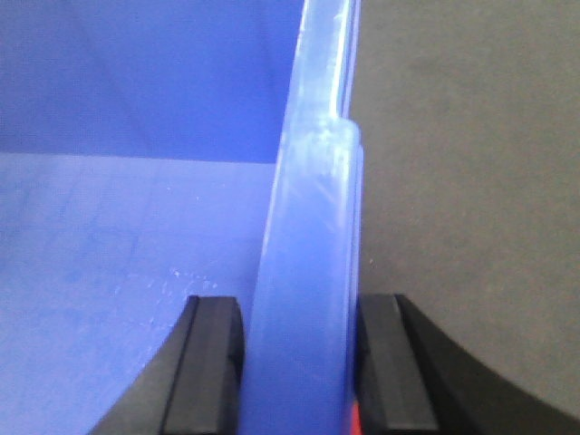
camera depth of the point at (564, 33): 66 centimeters
camera depth of the point at (217, 339): 9 centimeters
camera depth of the point at (350, 133): 12 centimeters
camera depth of the point at (90, 160): 34 centimeters
camera depth of the point at (466, 41): 68 centimeters
camera depth of the point at (194, 410): 7 centimeters
